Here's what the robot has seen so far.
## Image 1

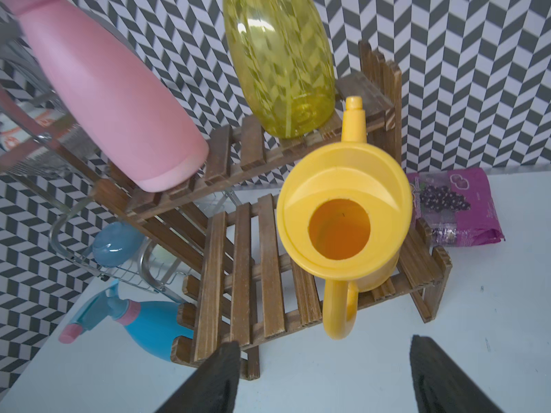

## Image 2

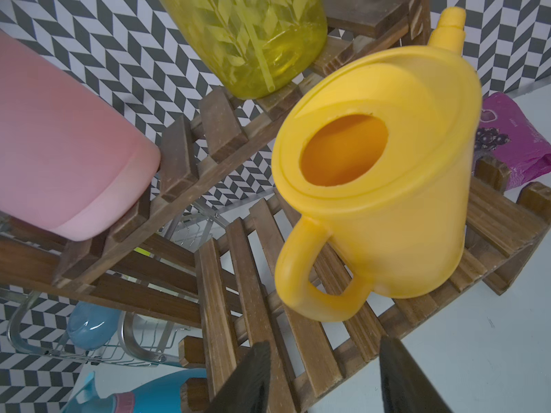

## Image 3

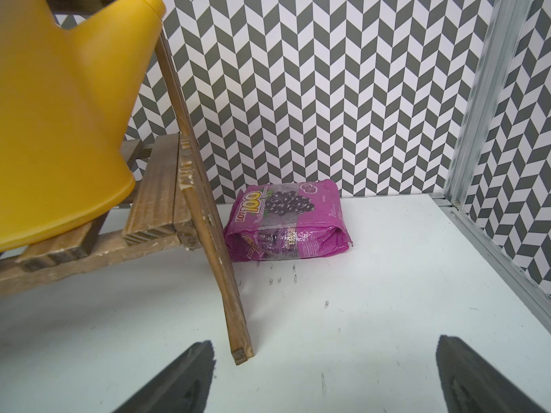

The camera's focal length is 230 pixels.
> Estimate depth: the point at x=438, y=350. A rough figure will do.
roughly 8 cm
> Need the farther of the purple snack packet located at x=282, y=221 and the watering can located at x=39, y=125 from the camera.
the purple snack packet
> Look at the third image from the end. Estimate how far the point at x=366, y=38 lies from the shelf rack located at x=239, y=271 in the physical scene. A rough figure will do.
roughly 38 cm
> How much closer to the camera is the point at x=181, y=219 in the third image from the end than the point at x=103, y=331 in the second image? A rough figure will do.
16 cm
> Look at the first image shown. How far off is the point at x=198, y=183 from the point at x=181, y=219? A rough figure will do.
roughly 10 cm
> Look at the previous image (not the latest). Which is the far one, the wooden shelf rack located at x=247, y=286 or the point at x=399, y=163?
the wooden shelf rack located at x=247, y=286
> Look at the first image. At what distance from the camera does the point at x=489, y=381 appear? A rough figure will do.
roughly 25 cm
